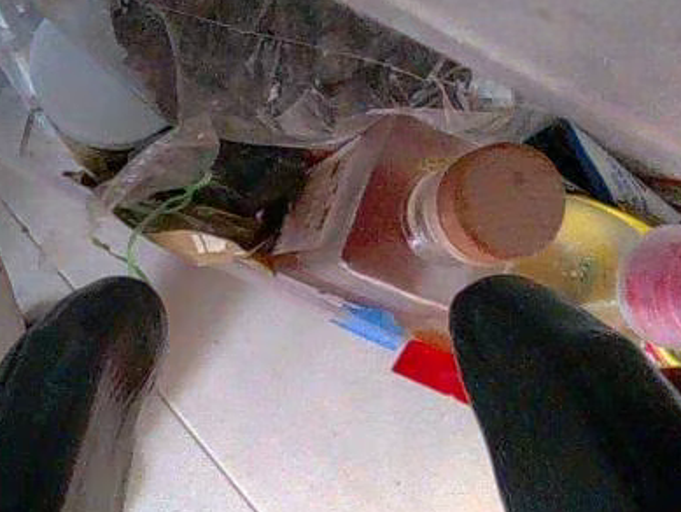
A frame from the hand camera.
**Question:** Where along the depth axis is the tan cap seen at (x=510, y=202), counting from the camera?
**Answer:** Roughly 19.6 cm.

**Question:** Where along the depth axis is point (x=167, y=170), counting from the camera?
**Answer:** Roughly 29.6 cm.

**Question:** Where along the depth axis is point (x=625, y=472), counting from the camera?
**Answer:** Roughly 6.7 cm.

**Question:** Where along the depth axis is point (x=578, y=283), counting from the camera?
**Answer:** Roughly 26.2 cm.

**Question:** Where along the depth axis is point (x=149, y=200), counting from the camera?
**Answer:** Roughly 30.6 cm.

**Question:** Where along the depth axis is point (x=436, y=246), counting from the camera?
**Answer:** Roughly 21.5 cm.

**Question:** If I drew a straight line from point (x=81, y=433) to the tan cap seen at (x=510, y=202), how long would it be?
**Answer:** They're about 15.2 cm apart.

